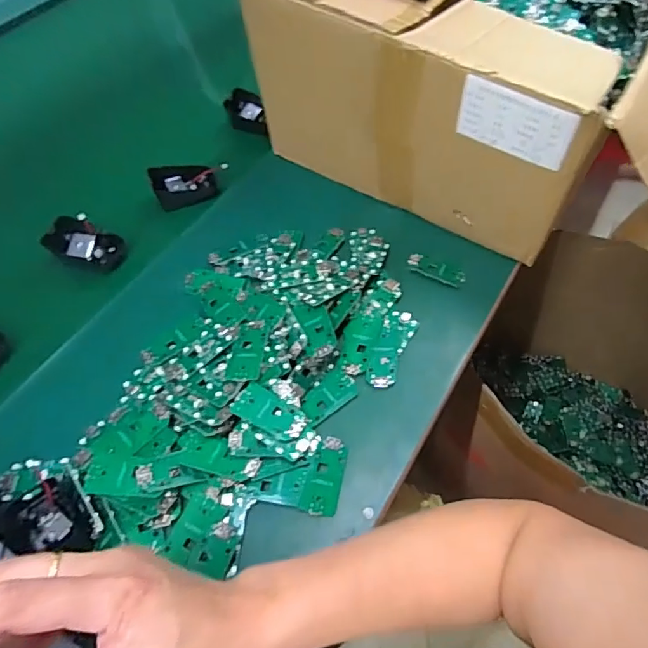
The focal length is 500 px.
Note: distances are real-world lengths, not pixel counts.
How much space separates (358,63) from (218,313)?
0.916 feet

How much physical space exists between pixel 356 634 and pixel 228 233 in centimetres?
47.1

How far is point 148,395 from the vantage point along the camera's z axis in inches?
19.61

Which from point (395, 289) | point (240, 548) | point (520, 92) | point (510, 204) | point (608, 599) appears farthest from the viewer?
point (395, 289)

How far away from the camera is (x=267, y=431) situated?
0.454m

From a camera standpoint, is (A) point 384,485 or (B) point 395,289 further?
(B) point 395,289

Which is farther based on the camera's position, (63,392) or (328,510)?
(63,392)

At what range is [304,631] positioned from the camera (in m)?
0.271

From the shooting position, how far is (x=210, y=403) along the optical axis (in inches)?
18.62

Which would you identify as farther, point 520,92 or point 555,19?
point 555,19

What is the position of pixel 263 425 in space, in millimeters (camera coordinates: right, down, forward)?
(-48, 87, 456)

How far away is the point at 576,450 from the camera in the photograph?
96.5 centimetres

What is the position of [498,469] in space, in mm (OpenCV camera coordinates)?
(298, 245, 810)

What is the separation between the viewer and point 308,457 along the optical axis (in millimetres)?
452

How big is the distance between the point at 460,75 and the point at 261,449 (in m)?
0.360

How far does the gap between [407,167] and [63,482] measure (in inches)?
16.80

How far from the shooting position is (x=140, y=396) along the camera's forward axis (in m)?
0.498

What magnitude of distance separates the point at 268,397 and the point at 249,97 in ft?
1.409

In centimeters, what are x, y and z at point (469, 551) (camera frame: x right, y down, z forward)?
(9.3, 14.3, 30.7)

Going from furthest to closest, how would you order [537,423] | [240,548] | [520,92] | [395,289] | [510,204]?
1. [537,423]
2. [395,289]
3. [510,204]
4. [240,548]
5. [520,92]

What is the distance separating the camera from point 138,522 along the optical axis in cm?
44.2

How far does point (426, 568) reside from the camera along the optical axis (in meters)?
0.303

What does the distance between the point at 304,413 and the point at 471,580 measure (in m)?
0.212
